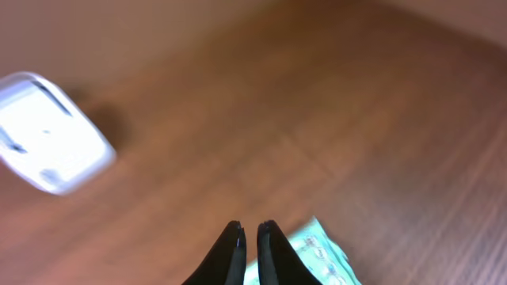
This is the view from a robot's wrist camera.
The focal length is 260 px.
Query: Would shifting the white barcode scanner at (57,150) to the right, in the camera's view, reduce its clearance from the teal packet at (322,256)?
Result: Yes.
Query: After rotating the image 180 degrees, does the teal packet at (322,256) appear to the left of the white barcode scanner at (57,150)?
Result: Yes.
